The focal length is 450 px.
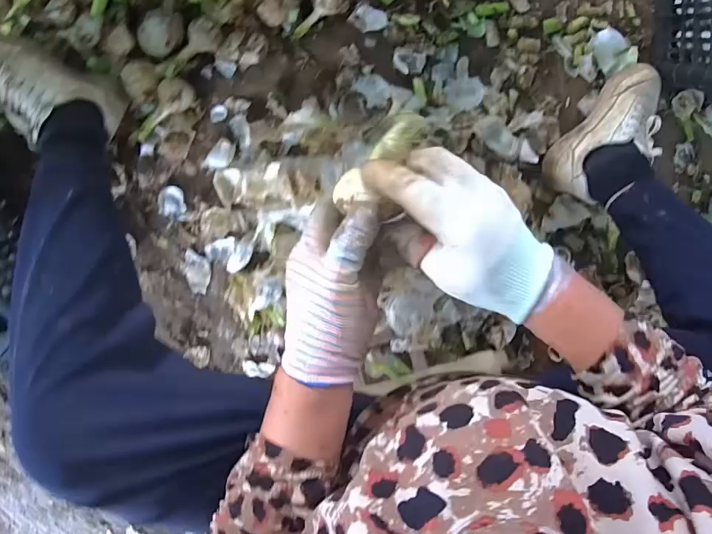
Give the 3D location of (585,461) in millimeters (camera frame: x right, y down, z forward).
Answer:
(138, 115, 228)

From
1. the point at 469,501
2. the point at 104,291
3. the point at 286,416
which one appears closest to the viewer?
the point at 469,501

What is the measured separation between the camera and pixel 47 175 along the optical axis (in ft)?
1.31

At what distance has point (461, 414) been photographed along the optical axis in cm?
29.0

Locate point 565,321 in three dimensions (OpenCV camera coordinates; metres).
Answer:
(0.154, 0.039, 0.306)

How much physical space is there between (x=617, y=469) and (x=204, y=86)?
605 millimetres

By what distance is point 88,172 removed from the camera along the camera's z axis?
0.43 metres

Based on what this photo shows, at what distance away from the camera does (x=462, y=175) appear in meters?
0.30

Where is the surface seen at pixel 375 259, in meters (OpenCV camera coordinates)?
(0.016, -0.006, 0.377)

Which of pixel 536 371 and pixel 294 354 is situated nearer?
pixel 294 354

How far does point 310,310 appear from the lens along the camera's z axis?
320 mm

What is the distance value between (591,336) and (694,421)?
10.5 centimetres

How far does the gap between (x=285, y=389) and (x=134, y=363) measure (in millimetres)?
140

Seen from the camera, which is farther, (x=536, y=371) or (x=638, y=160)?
(x=536, y=371)

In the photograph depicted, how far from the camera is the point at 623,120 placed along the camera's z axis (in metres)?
0.50

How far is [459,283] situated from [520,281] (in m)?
0.04

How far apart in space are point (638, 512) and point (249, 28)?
58.5 cm

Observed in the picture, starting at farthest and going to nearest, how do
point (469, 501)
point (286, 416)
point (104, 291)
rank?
point (104, 291), point (286, 416), point (469, 501)

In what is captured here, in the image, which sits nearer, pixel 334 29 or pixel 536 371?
pixel 334 29

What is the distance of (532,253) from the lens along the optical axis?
0.31 metres

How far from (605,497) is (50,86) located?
0.63 metres

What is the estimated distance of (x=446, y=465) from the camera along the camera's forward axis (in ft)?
0.82

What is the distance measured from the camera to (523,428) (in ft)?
0.81
